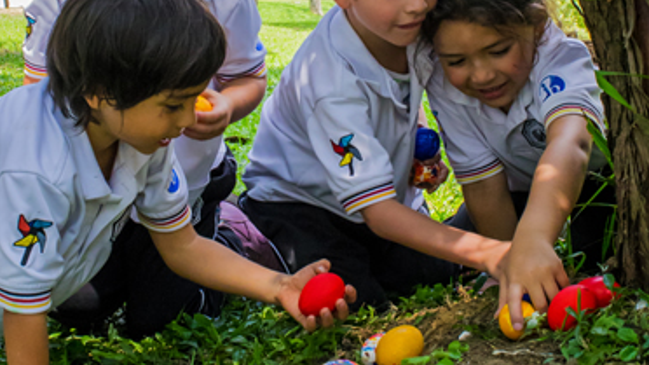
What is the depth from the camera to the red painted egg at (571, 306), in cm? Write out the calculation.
Edges: (549, 326), (591, 291)
Physical size across the view ≈ 12.7 cm
Size in pixels = √((591 - 549)² + (326 - 291)²) = 55 px
Focal length ≈ 810 px
Depth = focal length × physical size / size in pixels = 810 × 12.7 / 55 = 187.0 cm
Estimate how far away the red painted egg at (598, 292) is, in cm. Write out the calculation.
Edges: (587, 277), (608, 305)
Physical size across the view ≈ 8.2 cm
Size in pixels = √((608 - 587)² + (305 - 277)²) = 35 px
Depth = focal length × physical size / size in pixels = 810 × 8.2 / 35 = 189.8 cm
